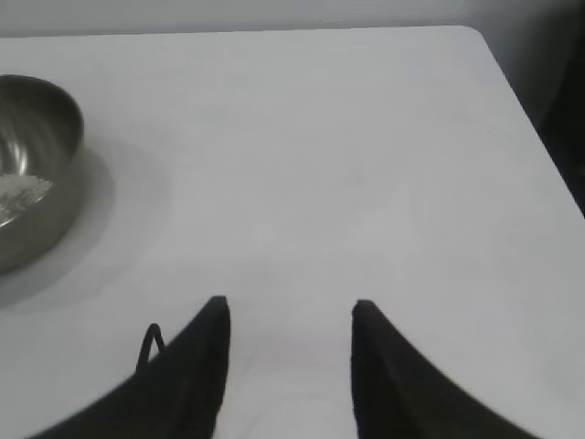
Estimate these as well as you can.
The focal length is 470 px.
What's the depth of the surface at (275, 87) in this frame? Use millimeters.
about 489mm

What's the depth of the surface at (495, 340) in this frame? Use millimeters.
about 303mm

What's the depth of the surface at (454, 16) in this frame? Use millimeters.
about 588mm

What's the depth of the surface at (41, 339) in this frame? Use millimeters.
about 311mm

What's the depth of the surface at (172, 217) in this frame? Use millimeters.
about 377mm

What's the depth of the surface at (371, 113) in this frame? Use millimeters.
about 457mm

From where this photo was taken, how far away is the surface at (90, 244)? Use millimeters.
about 361mm

